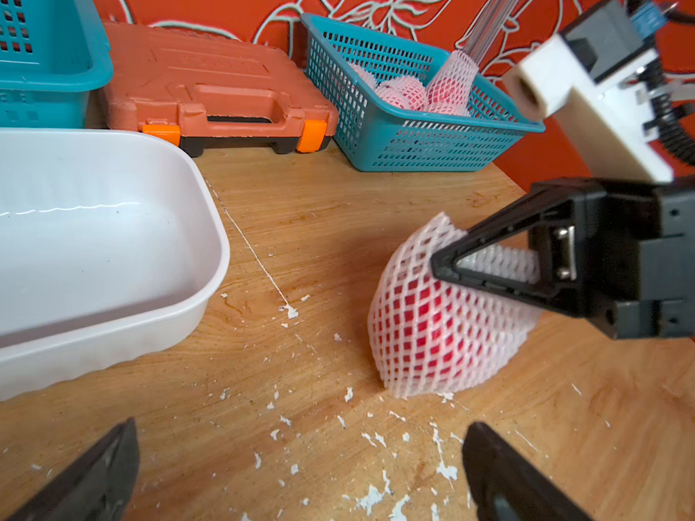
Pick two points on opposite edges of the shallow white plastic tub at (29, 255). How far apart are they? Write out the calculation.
Real size ≈ 16.1 cm
Edge pixels: (29, 130), (29, 390)
Size in the image = 390 - 130 = 260 px
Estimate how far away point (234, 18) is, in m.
0.47
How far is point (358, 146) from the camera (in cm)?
42.9
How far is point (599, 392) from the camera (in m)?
0.33
